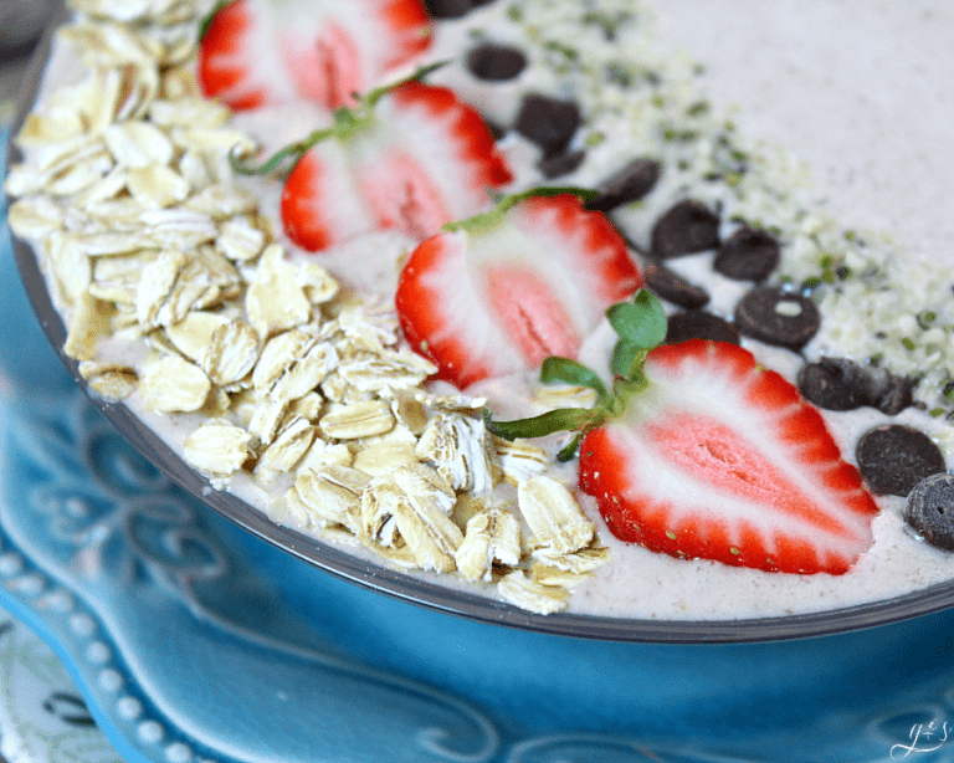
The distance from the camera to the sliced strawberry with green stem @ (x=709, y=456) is 16 cm.
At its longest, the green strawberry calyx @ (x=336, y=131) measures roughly 3 cm.
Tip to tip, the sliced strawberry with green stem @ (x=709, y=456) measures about 4 cm.
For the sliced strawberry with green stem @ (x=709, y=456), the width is 2 cm.
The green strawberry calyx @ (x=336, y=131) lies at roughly 18 cm from the camera.
